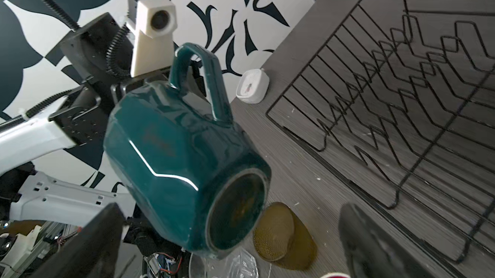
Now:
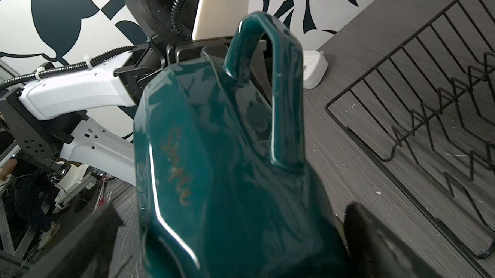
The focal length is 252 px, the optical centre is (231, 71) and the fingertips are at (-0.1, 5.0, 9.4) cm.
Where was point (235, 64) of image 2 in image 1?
[177, 80]
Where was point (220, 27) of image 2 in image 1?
[154, 62]
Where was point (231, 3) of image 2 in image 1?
[161, 42]
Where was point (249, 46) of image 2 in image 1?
[184, 67]
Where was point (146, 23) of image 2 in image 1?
[83, 67]
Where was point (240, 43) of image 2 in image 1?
[178, 65]
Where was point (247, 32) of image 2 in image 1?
[181, 57]
